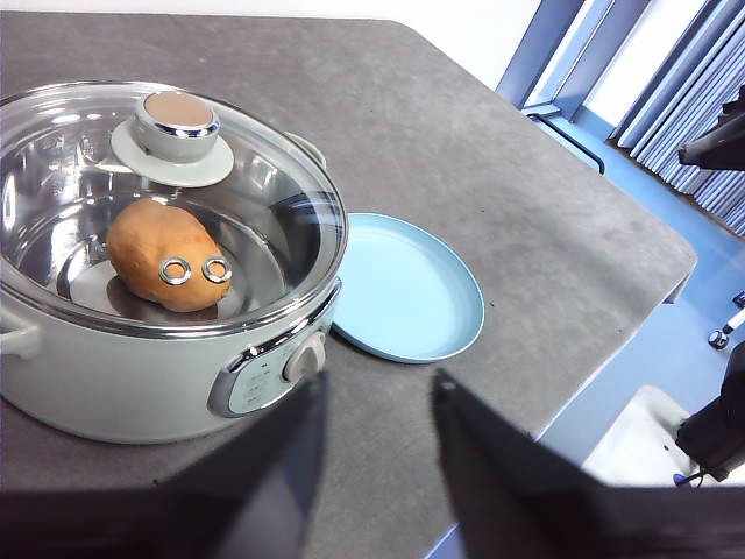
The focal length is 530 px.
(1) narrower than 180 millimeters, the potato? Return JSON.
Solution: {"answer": true}
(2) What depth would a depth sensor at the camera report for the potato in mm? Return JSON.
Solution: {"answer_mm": 358}
